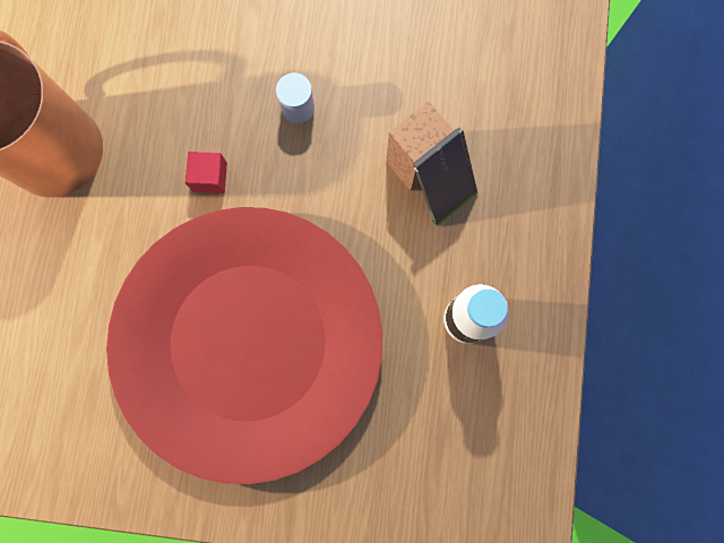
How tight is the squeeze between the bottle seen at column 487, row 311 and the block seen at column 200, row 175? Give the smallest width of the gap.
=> 0.243 m.
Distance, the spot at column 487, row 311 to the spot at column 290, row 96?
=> 0.276 m.
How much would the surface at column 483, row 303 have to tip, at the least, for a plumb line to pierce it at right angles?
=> 0°.
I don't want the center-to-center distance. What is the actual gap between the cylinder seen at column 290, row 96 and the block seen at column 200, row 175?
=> 0.074 m.
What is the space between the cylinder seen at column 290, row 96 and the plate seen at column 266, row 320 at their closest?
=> 0.096 m.
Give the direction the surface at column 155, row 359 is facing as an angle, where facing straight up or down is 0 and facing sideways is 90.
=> 17°.
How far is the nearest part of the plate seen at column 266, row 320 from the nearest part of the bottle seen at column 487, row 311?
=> 0.060 m.
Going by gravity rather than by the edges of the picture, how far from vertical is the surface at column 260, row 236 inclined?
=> 71°.
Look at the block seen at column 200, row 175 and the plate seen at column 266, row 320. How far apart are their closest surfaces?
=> 0.021 m.
